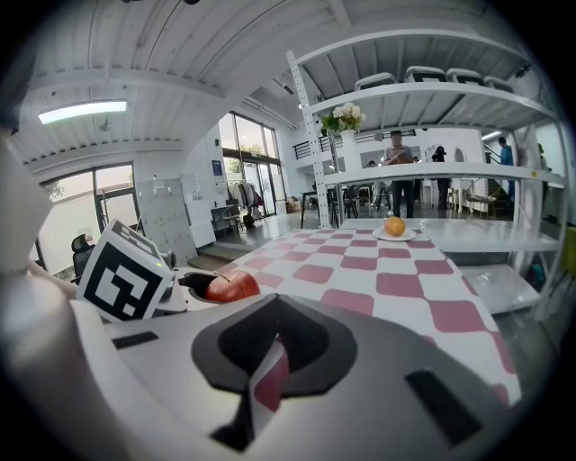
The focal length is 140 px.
- Between the orange at x=395, y=226 and the point at x=324, y=259, how far is it?
- approx. 0.9 feet
- Tell me the depth offset from the apple at x=229, y=287 to the orange at x=395, y=226.
- approx. 0.7 feet
- Would you say the point at x=246, y=206 lies more than 9 feet from where the camera is? (Y/N)
- Y
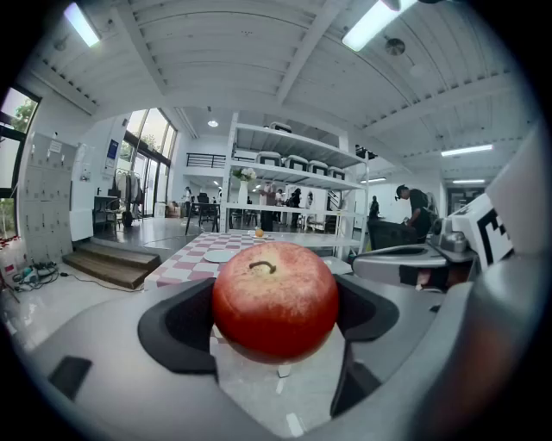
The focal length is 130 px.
- Between the apple at x=274, y=300 and the point at x=247, y=212, how far is it?
- approx. 19.5 feet
- Tell me the depth offset from the apple at x=274, y=300 to the point at x=299, y=202.
- approx. 18.5 feet
- Would you say the point at x=297, y=113 lies more than 3 feet from where the camera is? (Y/N)
- Y
